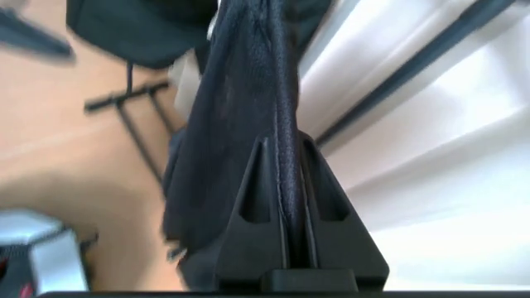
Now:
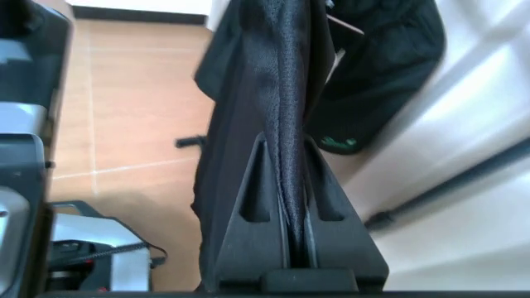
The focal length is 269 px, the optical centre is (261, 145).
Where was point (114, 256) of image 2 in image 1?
[31, 250]
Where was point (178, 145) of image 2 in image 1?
[87, 110]
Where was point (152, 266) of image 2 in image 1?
[84, 248]
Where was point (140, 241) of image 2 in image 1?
[60, 227]
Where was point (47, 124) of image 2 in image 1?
out of view
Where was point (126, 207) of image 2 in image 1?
[38, 190]
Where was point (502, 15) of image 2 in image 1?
out of view
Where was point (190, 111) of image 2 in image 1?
[94, 66]
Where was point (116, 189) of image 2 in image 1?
[18, 173]
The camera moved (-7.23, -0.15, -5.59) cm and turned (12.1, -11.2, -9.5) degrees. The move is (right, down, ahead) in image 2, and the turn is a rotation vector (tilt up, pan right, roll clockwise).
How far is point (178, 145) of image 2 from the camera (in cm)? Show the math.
Same point in image 1: (87, 110)
Lens distortion: small
Corrected for the turn = (87, 110) rotated by (-12.1, 11.2, 9.5) degrees = (158, 146)
Parallax in x = 158 - 178 = -20 px
Pixels from centre = 158 - 261 = -103 px
Depth = (focal length · move right - pixels from centre · move ahead) / parallax = (269 · (-7.23) - (-103) · (-5.59)) / (-20) = (-1944.87 - 575.77) / (-20) = -2520.64 / (-20) = 126.0 cm
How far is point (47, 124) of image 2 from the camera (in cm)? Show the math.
Same point in image 1: out of view, so can't triangulate
Depth by eye ≈ 37.3 cm
